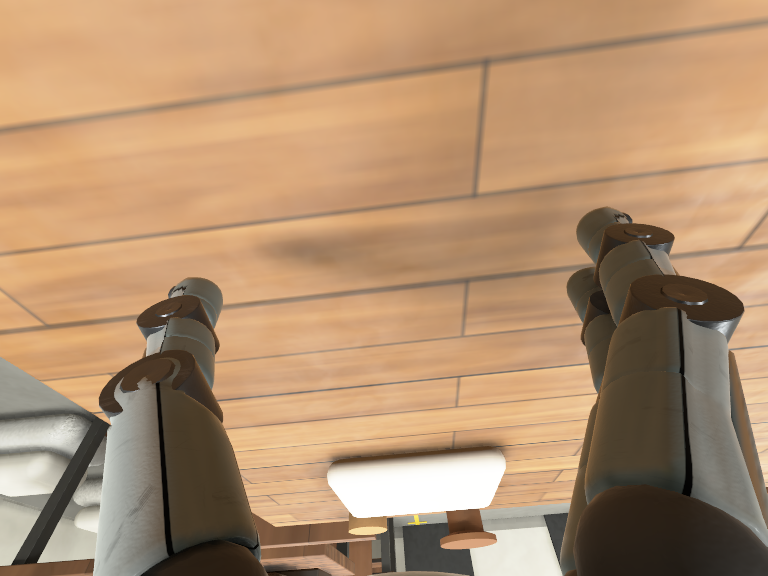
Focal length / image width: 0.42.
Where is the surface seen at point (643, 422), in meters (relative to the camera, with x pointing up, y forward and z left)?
(-0.018, 0.045, -0.035)

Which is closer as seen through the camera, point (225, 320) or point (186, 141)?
point (186, 141)

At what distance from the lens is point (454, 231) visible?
19.1 centimetres

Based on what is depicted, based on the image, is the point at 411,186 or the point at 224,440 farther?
the point at 411,186

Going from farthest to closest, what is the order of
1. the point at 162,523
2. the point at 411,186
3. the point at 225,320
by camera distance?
the point at 225,320 → the point at 411,186 → the point at 162,523

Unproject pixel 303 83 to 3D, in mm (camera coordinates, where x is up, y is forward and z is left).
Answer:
(82, 136, 32)

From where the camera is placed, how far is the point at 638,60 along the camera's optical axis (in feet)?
0.446

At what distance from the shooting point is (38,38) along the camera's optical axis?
12.2 cm

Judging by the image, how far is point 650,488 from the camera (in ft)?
0.127

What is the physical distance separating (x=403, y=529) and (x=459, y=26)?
5.290 metres

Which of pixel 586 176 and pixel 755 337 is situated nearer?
pixel 586 176

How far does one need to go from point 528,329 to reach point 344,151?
0.620 feet

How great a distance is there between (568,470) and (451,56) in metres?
0.581

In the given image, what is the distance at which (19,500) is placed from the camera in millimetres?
2580

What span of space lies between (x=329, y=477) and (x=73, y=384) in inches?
10.83

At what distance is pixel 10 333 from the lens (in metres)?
0.233

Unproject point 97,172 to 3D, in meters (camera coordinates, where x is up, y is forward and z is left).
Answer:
(0.054, 0.158, 0.133)

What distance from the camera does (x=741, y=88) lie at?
145 mm

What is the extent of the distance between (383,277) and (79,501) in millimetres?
3558

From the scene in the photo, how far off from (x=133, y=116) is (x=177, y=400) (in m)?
0.133

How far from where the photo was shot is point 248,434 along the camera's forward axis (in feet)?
1.202

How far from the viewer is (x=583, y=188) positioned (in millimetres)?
175

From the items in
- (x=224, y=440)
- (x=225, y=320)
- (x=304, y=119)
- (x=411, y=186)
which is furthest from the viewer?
(x=225, y=320)
